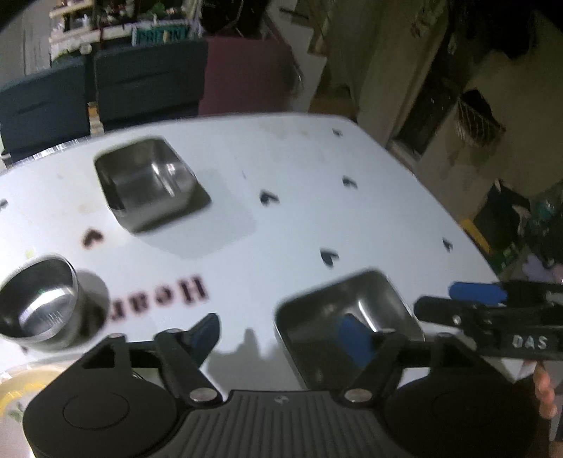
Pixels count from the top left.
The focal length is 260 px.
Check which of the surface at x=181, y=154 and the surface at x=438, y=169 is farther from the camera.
The surface at x=438, y=169.
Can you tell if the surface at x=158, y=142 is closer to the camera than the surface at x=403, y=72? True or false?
True.
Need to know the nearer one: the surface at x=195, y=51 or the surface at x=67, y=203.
The surface at x=67, y=203.
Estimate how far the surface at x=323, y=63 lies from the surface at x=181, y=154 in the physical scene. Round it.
Approximately 217cm.
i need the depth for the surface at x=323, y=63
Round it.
Approximately 180cm.
